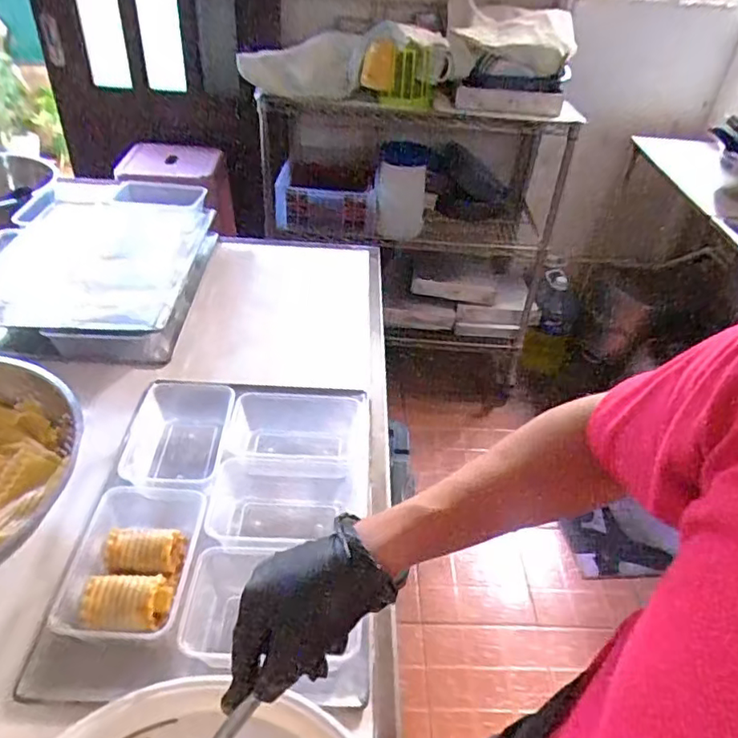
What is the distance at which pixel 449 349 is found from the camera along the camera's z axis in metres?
2.10

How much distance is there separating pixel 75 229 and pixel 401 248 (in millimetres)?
993

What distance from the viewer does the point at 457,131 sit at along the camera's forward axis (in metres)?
1.56

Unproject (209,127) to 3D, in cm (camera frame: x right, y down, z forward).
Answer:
(-55.4, -83.9, 199.9)

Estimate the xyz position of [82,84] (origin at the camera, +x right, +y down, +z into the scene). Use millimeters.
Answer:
(-997, -988, 1996)

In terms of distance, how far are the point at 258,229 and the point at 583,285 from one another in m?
1.19

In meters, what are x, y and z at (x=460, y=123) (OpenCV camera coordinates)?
(0.242, -0.646, 1.513)

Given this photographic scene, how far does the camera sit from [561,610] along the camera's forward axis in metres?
1.53

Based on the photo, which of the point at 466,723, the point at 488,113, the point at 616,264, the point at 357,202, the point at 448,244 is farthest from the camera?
the point at 616,264

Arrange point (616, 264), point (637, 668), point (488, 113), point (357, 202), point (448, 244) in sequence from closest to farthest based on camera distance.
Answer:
point (637, 668), point (488, 113), point (357, 202), point (448, 244), point (616, 264)

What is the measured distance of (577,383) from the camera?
7.425ft

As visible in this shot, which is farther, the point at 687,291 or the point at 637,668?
the point at 687,291

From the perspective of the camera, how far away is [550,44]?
1.55 m

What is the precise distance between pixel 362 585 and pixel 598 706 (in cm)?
17.1

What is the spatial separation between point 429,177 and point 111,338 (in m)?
1.18

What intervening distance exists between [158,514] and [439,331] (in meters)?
1.49

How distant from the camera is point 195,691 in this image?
20.86 inches

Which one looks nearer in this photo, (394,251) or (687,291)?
(394,251)

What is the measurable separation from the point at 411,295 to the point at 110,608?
4.965ft

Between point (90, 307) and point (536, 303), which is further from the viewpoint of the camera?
point (536, 303)

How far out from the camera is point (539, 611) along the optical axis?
1518 millimetres

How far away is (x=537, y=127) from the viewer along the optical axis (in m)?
1.58

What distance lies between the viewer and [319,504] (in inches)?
29.12
